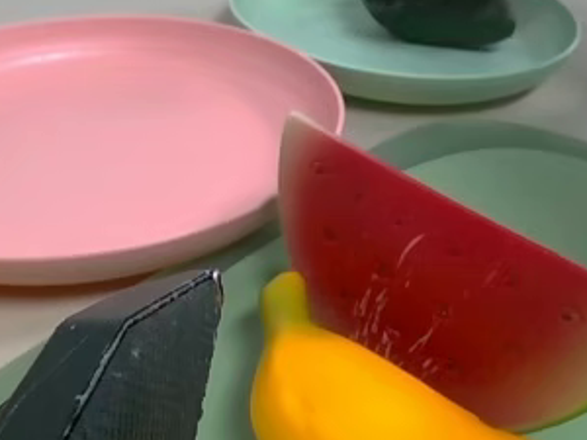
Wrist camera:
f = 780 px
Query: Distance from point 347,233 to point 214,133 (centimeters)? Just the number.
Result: 12.9
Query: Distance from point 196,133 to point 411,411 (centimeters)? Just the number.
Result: 19.5
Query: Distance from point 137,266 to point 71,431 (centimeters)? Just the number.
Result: 19.7
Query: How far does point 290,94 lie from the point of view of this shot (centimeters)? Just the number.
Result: 35.4
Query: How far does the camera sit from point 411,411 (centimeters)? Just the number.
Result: 17.6
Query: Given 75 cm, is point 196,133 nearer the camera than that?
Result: Yes.
